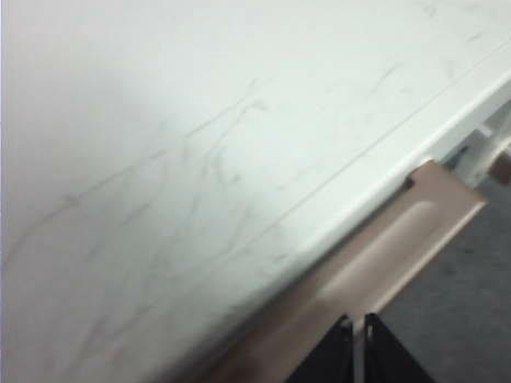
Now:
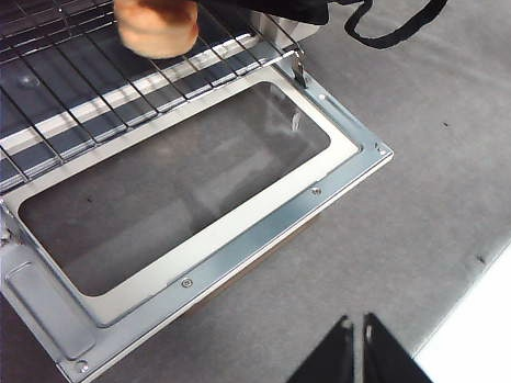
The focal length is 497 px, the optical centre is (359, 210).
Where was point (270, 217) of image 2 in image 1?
out of view
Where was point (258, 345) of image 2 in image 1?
out of view
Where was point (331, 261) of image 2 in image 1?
out of view
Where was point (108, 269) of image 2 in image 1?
out of view
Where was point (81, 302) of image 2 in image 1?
out of view
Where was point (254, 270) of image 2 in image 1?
out of view
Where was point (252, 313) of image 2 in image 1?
out of view
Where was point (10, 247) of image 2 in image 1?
out of view
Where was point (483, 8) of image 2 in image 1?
out of view
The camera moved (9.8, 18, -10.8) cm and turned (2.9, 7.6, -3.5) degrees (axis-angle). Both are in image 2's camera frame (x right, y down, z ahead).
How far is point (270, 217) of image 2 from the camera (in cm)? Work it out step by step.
Same point in image 1: out of view, so can't triangulate
Depth by eye ≈ 37.2 cm
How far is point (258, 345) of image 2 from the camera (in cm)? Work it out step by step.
Same point in image 1: out of view, so can't triangulate
Depth by eye ≈ 36.4 cm
